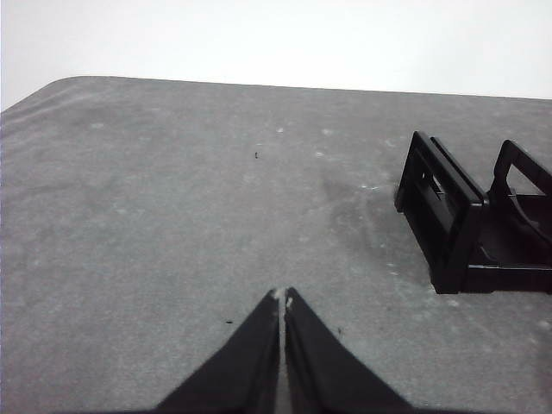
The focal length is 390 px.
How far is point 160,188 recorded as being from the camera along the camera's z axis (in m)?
0.390

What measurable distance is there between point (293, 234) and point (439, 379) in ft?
0.514

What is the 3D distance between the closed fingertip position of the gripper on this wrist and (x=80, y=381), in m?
0.161

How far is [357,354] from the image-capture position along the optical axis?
0.794 ft

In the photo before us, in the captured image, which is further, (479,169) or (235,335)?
(479,169)

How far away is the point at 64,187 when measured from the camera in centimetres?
38.0

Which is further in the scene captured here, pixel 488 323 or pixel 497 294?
pixel 497 294

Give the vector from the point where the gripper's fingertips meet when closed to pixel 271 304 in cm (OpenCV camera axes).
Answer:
(-0.4, -0.2, -1.3)

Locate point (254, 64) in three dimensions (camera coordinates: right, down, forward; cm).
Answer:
(-5.0, -25.1, 68.5)

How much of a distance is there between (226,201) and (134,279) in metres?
0.122

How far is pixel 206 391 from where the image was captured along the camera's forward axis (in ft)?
0.236

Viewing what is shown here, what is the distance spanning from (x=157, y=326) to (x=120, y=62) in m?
0.580

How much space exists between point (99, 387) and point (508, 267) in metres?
0.278

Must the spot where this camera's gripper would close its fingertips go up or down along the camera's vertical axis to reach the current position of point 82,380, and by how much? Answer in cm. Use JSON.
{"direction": "down", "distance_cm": 6.6}

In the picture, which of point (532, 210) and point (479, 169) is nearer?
point (532, 210)

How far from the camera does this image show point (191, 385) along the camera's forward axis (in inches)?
2.91

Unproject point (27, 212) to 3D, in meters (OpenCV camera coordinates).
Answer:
(-0.223, 0.004, 0.344)

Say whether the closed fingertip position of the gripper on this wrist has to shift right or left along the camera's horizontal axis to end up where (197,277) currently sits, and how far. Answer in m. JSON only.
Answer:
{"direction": "left", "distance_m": 0.064}

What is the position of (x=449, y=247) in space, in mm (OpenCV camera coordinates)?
(117, 28, 275)

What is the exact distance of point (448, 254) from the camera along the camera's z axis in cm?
27.7

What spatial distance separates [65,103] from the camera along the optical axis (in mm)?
566

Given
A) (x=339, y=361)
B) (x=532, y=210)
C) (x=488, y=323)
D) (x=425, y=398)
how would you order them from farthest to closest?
(x=532, y=210) → (x=488, y=323) → (x=425, y=398) → (x=339, y=361)

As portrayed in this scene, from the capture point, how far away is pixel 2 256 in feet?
0.972

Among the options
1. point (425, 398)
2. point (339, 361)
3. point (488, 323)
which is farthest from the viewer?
point (488, 323)

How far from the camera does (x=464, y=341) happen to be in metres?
0.255

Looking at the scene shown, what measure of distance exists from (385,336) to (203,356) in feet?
0.378

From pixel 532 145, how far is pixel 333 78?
0.331 metres
